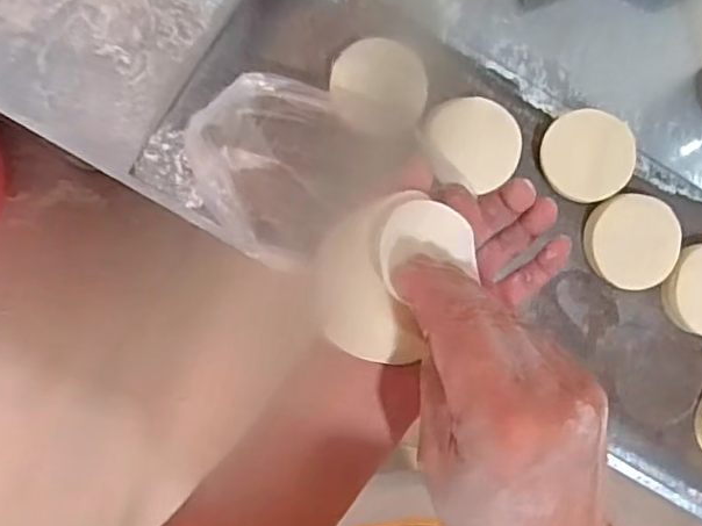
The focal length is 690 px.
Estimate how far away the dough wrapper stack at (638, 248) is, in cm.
65.2
